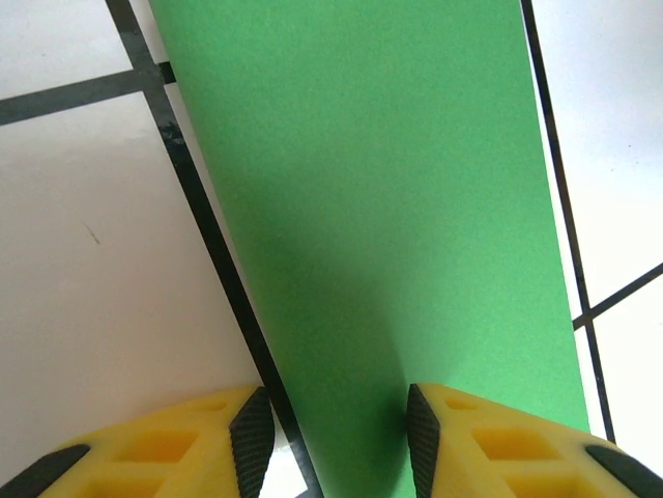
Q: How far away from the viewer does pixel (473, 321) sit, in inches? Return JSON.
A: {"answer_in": 4.5}
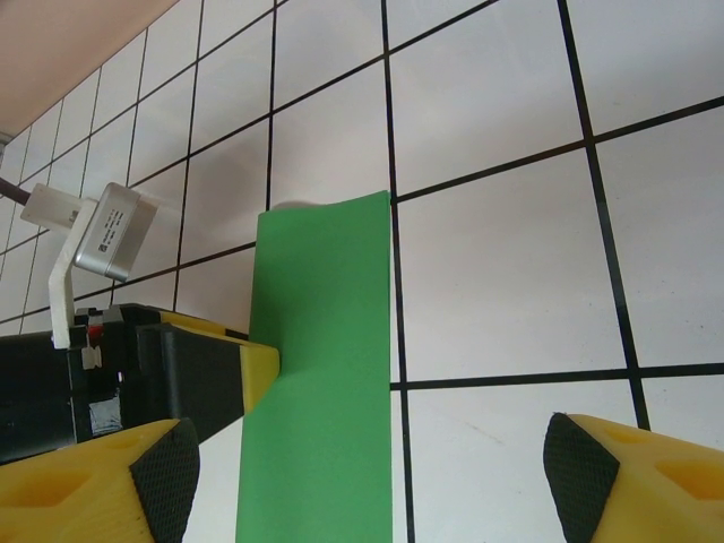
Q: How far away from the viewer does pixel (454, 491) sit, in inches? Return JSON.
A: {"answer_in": 7.7}
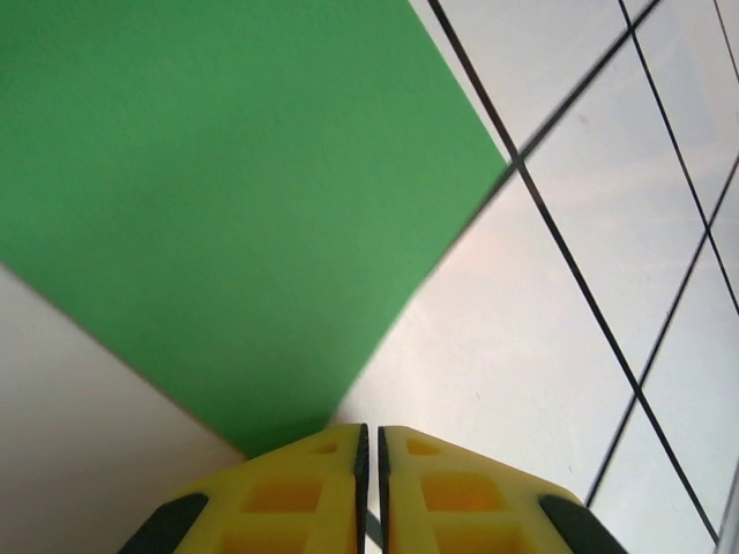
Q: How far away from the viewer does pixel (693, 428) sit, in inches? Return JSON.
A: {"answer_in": 7.6}
